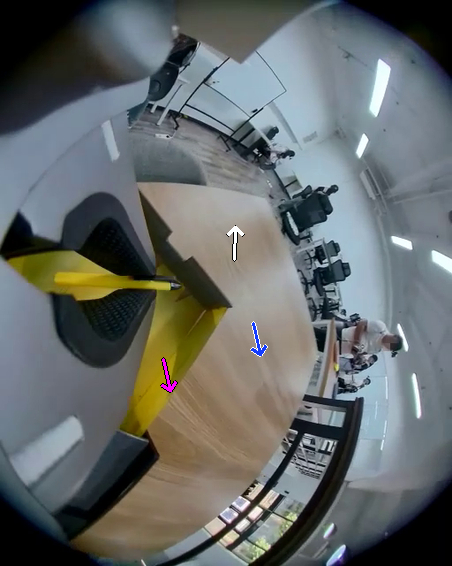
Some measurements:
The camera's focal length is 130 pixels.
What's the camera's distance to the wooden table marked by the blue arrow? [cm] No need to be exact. 27 cm
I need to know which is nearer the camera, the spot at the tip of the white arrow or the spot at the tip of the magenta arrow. the spot at the tip of the magenta arrow
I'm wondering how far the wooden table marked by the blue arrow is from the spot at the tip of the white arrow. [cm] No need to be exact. 30 cm
